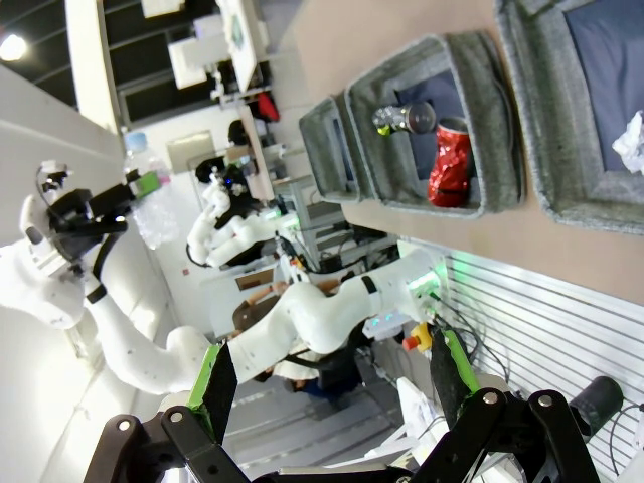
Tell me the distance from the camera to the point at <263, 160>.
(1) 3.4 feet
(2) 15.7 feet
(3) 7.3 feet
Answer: 3
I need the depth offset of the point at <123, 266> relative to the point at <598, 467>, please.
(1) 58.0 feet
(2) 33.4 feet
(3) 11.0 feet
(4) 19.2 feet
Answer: 3
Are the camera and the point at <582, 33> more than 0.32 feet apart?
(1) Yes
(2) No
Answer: 1
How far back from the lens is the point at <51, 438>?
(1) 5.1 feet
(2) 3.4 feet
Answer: 1
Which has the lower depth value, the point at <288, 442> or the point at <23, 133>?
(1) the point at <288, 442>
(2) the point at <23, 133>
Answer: 2
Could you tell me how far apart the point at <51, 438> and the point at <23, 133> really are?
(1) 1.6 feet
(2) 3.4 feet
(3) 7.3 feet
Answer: 3
